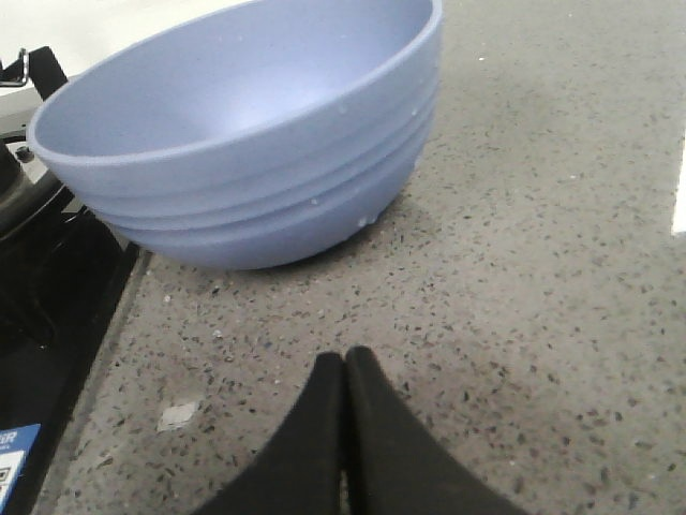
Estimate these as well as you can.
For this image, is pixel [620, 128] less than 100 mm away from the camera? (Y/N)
N.
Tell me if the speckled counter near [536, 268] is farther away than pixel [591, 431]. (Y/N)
Y.
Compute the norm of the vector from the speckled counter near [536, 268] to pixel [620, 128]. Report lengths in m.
Roughly 0.095 m.
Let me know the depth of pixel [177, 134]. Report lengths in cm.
About 24.1 cm from the camera.
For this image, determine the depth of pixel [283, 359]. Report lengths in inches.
It's roughly 6.7 in from the lens.
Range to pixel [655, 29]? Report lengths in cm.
Maybe 29.4 cm.
